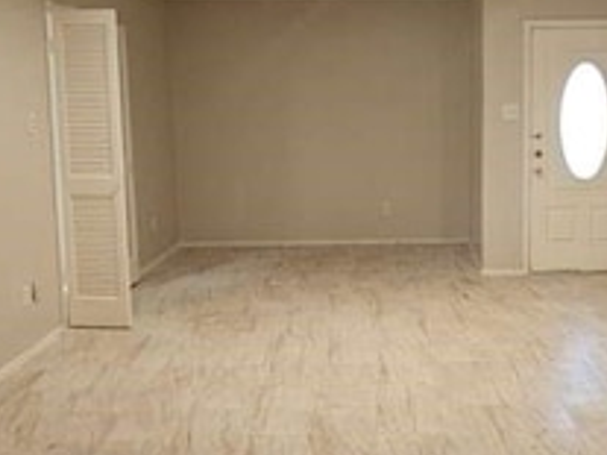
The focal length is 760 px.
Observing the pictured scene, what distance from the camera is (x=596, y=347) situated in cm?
426

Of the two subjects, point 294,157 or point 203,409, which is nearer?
point 203,409

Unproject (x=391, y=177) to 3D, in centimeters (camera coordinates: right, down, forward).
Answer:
(91, -50, 730)

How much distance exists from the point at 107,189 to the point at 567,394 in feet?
9.95

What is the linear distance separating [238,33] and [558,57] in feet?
10.1

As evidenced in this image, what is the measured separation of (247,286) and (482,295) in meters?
1.83

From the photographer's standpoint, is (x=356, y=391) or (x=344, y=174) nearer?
(x=356, y=391)

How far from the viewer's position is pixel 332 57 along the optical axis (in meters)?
7.12

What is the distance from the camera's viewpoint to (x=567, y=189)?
5.83 metres

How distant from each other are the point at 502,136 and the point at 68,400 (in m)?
3.61

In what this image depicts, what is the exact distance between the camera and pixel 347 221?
7.45 meters

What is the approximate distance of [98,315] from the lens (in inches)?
202

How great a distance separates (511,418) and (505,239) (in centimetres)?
273

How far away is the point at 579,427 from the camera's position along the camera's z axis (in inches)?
130

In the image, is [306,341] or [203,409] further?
[306,341]

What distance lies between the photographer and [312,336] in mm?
4785

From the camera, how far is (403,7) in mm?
6946

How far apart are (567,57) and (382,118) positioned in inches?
80.4

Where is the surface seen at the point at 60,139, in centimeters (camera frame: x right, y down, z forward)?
(-145, -57, 494)

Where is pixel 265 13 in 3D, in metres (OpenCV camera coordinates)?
(-0.31, -2.04, 7.13)

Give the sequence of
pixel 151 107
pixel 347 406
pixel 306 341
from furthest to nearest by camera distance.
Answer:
pixel 151 107 > pixel 306 341 > pixel 347 406

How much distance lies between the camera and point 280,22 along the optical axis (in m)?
7.14

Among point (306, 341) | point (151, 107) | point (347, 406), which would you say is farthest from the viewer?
point (151, 107)
